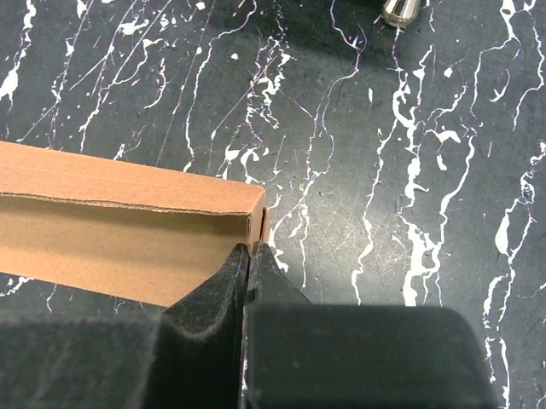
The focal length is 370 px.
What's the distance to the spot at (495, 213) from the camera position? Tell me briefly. I'd say 10.0 in.
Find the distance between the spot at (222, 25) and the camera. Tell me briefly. Looks like 10.8 in.
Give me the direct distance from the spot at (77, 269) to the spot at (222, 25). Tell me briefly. Best guess: 7.9 in.
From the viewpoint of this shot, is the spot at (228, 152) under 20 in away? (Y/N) Y
